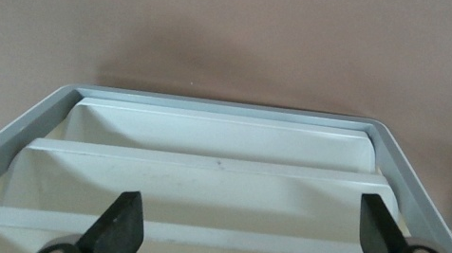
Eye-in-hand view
Input: Compute the lateral displacement of the stacked cream drawer fronts seen at (205, 181) from the center of the fingertips. Answer in centimeters.
Output: left 3.8
